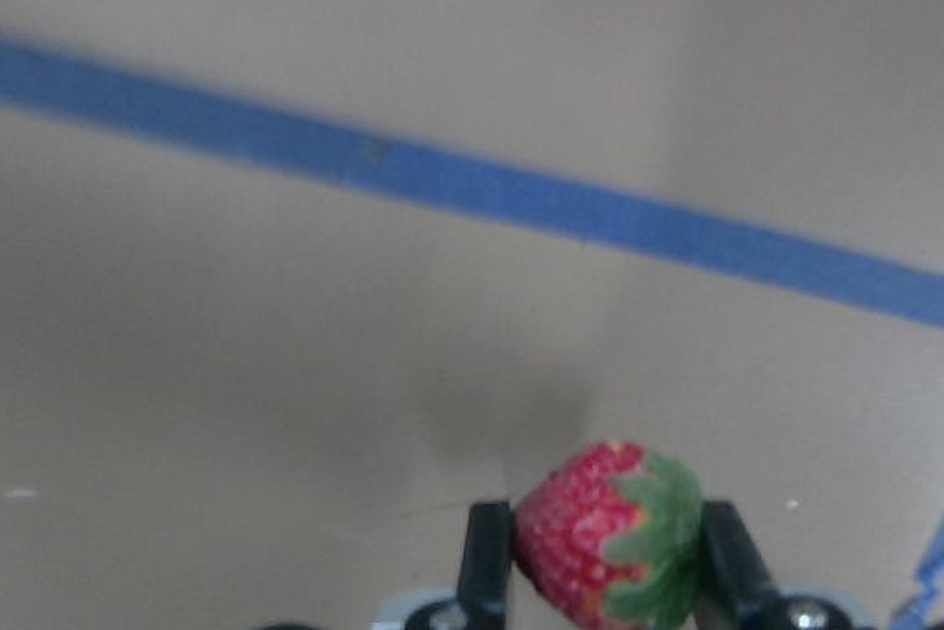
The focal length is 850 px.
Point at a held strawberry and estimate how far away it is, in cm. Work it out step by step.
Pixel: (608, 537)
Opposite edges: (518, 535), (695, 544)
Size in pixels = √((695 - 518)² + (544 - 535)²) = 177 px
True size ≈ 2.9 cm
Depth = focal length · true size / size in pixels = 850 · 2.9 / 177 = 13.9 cm
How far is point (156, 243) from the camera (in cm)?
13.2
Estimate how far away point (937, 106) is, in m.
0.137
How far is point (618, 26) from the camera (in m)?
0.127
